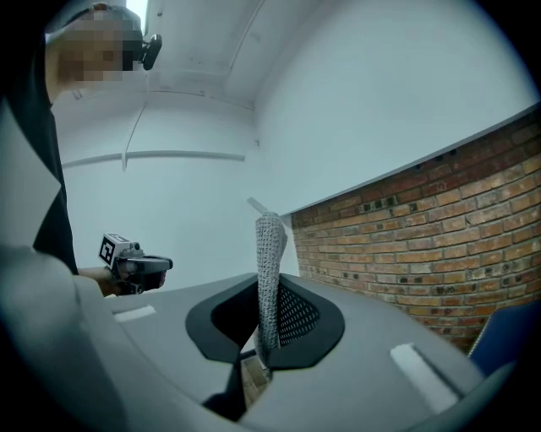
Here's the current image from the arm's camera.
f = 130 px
- Who is nearer to the camera, the spot at pixel <381, 202> or the cloth near <269, 253>? Reply in plain English.
- Measured from the camera, the closer of the spot at pixel <381, 202> and the cloth near <269, 253> is the cloth near <269, 253>.
- For my depth test, please say which of the spot at pixel <188, 229> and the spot at pixel <337, 146> is the farther object. Reply in plain English.
- Out of the spot at pixel <188, 229> and the spot at pixel <337, 146>, the one further from the camera is the spot at pixel <188, 229>.
- What's the camera's distance to the spot at pixel <232, 117>? Round it. Reply in plain English.
- The camera sees the spot at pixel <232, 117> at a depth of 130 centimeters.
